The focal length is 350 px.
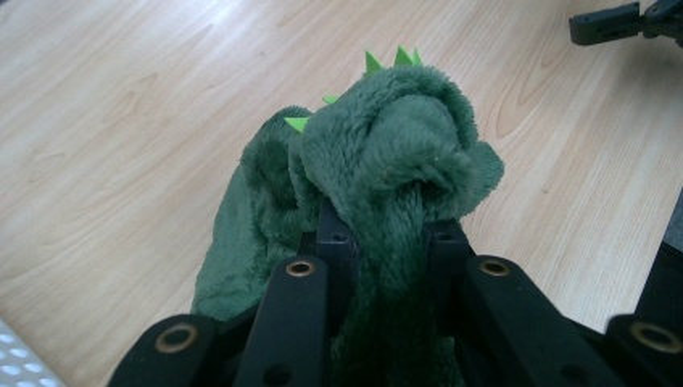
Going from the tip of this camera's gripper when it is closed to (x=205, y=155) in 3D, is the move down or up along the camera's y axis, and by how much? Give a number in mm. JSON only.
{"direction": "up", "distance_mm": 38}

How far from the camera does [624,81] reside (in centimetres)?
29.8

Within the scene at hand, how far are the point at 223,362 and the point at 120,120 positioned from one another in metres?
0.292

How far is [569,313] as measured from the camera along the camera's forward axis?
9.02 inches

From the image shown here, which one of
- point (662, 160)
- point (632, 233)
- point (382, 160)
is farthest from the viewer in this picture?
point (662, 160)

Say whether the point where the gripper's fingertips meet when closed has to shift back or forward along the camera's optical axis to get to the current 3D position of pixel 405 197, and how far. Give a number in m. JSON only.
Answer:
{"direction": "back", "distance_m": 0.027}

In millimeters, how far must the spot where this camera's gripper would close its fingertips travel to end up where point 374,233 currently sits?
28

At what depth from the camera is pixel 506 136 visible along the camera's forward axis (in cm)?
27.9

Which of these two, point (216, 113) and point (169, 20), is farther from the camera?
point (169, 20)

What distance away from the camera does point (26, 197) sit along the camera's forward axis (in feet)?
0.862

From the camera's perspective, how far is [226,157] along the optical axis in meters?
0.274

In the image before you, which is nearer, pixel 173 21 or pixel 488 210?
pixel 488 210

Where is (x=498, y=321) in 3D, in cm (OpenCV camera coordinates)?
(2.6, 2.1, 5.7)

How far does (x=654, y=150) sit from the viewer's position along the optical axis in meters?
0.273

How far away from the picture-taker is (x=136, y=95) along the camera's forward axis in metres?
0.297

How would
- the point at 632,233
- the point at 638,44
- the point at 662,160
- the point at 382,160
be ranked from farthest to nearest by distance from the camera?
the point at 638,44 > the point at 662,160 > the point at 632,233 > the point at 382,160

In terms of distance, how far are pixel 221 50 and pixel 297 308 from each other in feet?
1.018

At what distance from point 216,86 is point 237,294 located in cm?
23.3

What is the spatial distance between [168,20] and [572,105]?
1.215 feet

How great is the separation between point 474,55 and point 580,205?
154 millimetres

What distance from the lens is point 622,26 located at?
0.785 ft

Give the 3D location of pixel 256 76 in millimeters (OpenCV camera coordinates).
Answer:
(-74, -102, 303)

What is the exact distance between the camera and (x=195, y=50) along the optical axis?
1.032 ft

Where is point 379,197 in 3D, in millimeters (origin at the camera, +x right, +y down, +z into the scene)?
(9, 1, 86)

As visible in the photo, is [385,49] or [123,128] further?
[385,49]

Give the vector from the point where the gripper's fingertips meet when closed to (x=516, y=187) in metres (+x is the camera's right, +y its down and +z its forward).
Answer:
(0.122, -0.012, 0.149)

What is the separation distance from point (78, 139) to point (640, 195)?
0.440 m
